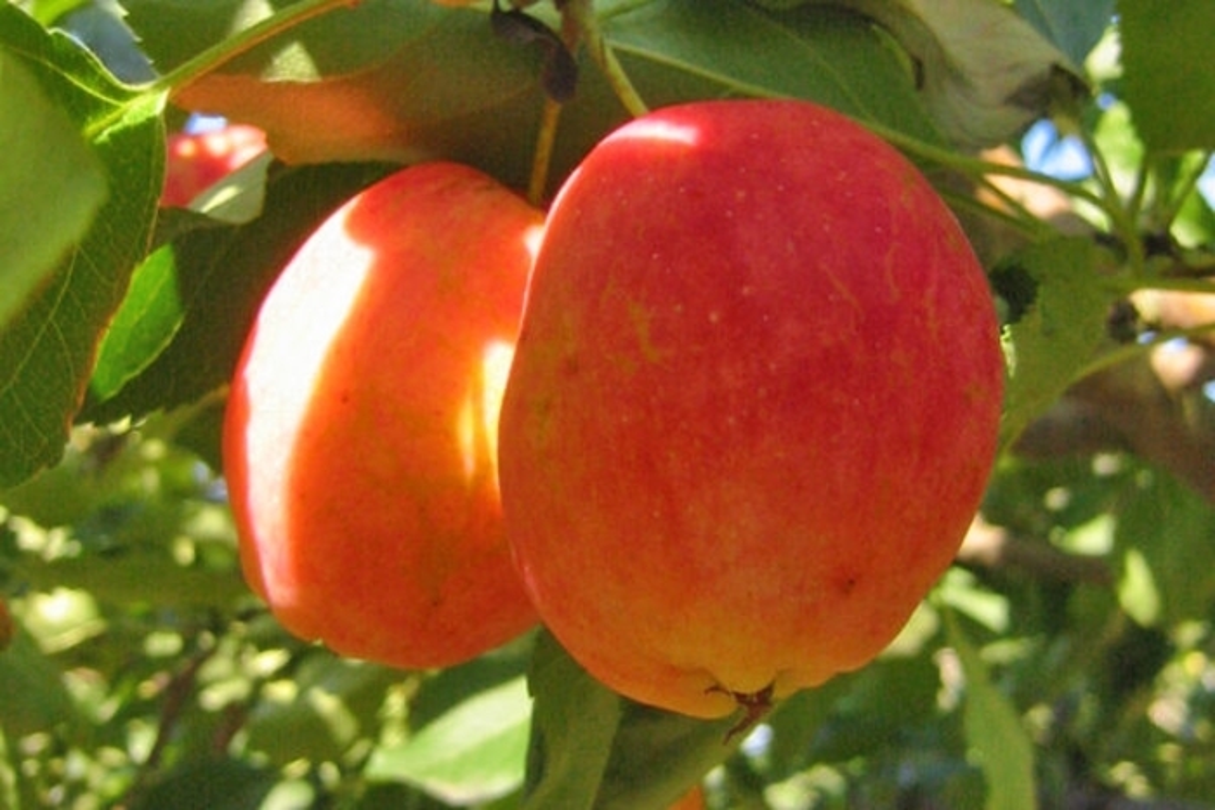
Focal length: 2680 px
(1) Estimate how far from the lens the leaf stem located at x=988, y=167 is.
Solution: Looks like 8in.
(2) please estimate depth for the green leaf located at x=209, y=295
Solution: 9in.
